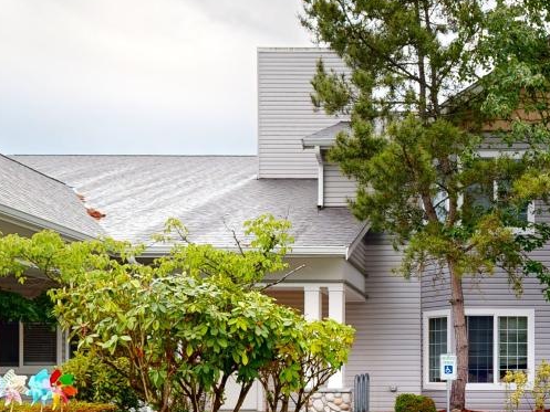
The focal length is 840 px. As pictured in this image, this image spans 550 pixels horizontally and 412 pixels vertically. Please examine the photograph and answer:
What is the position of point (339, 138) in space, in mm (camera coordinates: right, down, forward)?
(1162, -1147, 14521)

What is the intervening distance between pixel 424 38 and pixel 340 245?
3764 mm

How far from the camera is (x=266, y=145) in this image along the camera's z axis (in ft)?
67.5

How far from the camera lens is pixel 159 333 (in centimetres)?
830

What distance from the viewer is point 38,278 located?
16883mm

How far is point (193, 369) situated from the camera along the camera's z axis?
8481 mm

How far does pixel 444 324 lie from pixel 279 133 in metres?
6.53

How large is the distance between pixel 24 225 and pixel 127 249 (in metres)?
3.83

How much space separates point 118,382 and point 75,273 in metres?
1.81

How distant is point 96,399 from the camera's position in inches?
466

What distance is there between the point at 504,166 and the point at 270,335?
6.59m

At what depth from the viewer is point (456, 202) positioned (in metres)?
14.4

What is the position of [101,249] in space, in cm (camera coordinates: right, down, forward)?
(-205, 56, 1135)

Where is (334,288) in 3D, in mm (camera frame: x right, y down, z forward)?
(1089, 1429, 14625)

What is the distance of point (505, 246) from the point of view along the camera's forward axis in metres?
13.5

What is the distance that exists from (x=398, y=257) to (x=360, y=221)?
1592 mm

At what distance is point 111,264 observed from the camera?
9.61 m

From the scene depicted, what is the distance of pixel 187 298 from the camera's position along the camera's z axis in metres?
8.34
